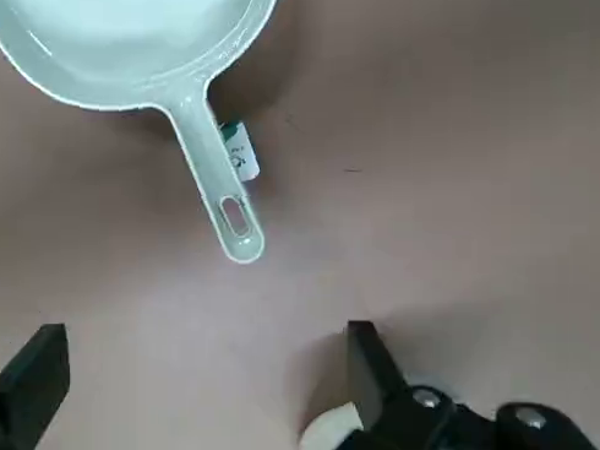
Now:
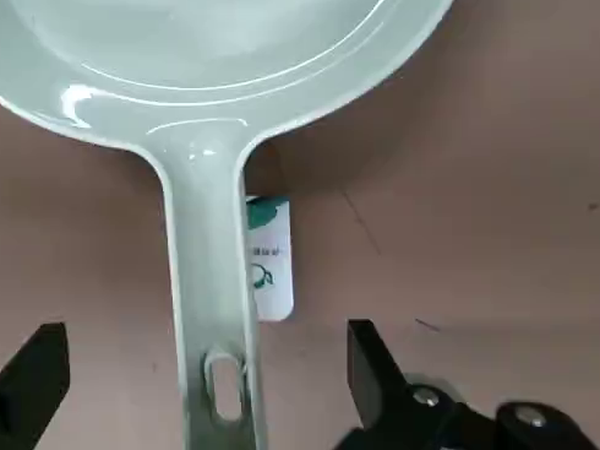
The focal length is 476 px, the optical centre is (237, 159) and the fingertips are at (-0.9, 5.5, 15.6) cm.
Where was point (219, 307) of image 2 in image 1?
[220, 179]
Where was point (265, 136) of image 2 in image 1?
[213, 77]
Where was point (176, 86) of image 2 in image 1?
[161, 74]
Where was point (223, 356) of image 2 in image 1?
[227, 197]
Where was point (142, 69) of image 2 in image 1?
[139, 69]
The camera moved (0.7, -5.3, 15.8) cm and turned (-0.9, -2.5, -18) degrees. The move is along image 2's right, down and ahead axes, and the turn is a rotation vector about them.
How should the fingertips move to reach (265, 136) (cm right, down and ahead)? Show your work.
In image 1: (213, 77)
Lens distortion: small
With the camera's turn undone = (213, 77) rotated by (0.9, 2.5, 18) degrees = (261, 69)
Disparity in y = 69 - 136 = -67 px
Pixels from centre = 69 - 159 = -90 px
Depth = (focal length · move down - pixels from centre · move ahead) / disparity = (476 · (-5.3) - (-90) · 15.8) / (-67) = (-2522.8 - (-1422)) / (-67) = -1100.8 / (-67) = 16.4 cm
Right of the camera = (x - centre x) · depth / focal length = (265 - 237) · 16.4 / 476 = 1.0 cm
Down from the camera = (y - centre y) · depth / focal length = (136 - 159) · 16.4 / 476 = -0.8 cm
From the fingertips = (right, down, depth) - fingertips = (1.0, -0.8, 16.4) - (-0.9, 5.5, 15.6) = (1.9, -6.3, 0.8) cm
If I closed now, would that point be between the fingertips? no
